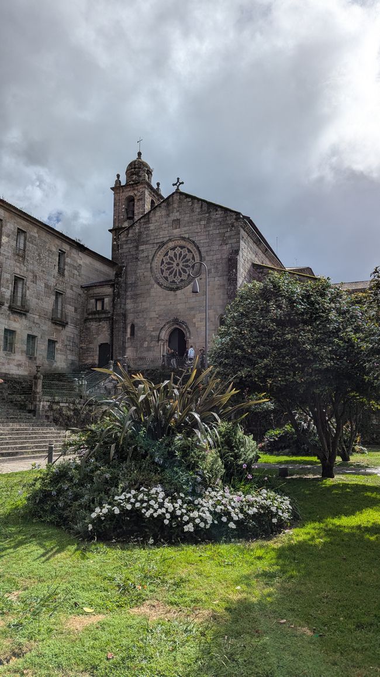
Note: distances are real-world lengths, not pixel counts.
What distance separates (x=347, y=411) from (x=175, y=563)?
11840mm

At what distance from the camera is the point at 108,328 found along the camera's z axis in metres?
32.2

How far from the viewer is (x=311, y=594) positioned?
4.17m

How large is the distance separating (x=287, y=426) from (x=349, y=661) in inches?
718

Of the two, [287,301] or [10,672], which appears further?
[287,301]

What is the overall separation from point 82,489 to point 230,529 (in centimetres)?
225

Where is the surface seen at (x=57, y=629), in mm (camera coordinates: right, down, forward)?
(-1024, 2239, 3391)

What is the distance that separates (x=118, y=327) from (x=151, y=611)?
2806cm

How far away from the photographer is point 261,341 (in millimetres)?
11648

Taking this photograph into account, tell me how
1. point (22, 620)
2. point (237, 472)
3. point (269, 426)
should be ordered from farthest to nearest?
point (269, 426), point (237, 472), point (22, 620)

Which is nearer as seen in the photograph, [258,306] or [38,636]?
[38,636]

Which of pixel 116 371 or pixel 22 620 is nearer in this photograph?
pixel 22 620

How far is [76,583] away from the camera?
4.25 meters

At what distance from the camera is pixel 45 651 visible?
310cm

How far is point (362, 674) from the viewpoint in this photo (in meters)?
2.94

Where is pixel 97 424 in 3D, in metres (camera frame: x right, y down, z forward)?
(-1.65, 1.53, 7.88)

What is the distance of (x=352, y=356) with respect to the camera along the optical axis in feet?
35.4

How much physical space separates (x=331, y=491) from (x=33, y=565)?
7.18m

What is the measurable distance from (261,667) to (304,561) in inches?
90.9

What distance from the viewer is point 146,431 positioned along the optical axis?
7121 mm

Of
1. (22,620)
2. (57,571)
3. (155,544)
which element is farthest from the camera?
(155,544)

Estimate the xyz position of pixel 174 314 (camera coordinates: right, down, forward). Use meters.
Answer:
(-1.06, -1.65, 30.00)

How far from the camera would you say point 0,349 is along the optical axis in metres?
26.2
